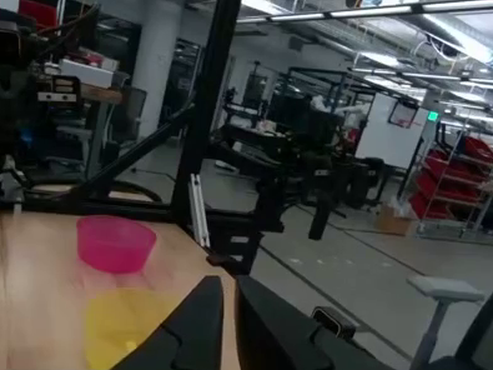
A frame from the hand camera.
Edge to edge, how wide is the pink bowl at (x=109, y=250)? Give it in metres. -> 0.108 metres
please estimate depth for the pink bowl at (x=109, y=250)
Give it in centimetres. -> 55.4 centimetres
